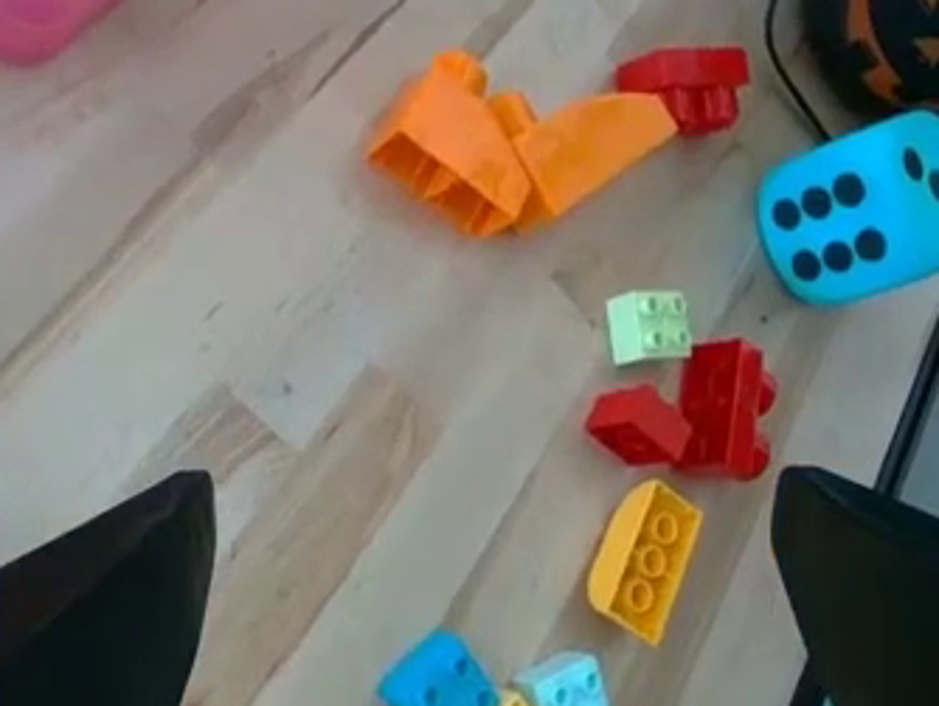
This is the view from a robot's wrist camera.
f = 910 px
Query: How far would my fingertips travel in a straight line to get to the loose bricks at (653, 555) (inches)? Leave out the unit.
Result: 12
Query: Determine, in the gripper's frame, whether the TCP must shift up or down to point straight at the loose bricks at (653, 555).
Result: down
